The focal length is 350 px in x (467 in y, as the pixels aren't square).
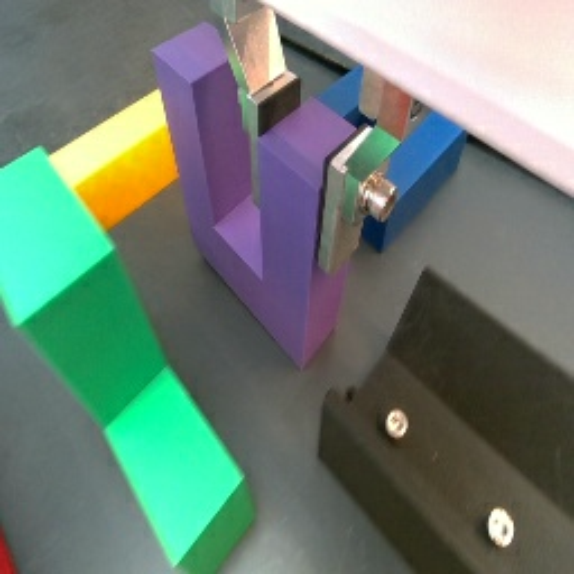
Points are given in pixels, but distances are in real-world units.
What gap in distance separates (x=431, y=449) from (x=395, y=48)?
143 mm

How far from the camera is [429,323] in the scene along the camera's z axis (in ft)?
0.585

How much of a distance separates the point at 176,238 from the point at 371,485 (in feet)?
0.585

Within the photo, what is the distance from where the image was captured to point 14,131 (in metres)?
0.272

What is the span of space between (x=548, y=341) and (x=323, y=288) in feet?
0.443

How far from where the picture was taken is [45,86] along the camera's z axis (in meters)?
0.283

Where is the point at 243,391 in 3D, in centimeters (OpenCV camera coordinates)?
(-2.0, 4.2, 19.2)

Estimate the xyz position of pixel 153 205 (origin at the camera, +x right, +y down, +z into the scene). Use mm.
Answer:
(-97, -48, 268)

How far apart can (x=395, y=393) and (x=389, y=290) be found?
5.7cm

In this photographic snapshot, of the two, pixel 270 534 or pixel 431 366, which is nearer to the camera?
pixel 270 534

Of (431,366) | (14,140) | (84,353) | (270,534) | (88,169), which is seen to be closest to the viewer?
(84,353)

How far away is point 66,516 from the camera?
164mm

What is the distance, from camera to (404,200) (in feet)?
0.734

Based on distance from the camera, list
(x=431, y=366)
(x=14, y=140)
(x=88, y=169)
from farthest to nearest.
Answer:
(x=14, y=140)
(x=88, y=169)
(x=431, y=366)

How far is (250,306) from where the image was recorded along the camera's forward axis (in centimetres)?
21.1

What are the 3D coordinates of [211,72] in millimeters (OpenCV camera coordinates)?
(-32, -76, 162)

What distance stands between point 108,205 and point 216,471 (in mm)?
183

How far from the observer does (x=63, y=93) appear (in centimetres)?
28.9

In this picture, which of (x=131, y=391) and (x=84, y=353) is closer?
(x=84, y=353)

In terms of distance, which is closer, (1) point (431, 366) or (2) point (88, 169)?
(1) point (431, 366)

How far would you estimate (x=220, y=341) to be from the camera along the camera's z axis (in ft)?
0.680

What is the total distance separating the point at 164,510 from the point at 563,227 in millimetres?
278

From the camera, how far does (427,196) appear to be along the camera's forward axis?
9.87 inches
